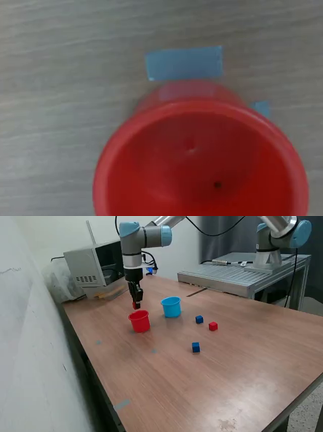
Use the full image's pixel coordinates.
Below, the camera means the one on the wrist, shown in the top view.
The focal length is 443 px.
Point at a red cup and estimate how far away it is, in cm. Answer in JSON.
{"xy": [200, 179], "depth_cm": 27.0}
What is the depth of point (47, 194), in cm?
29.2
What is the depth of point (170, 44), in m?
0.26
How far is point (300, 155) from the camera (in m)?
0.27
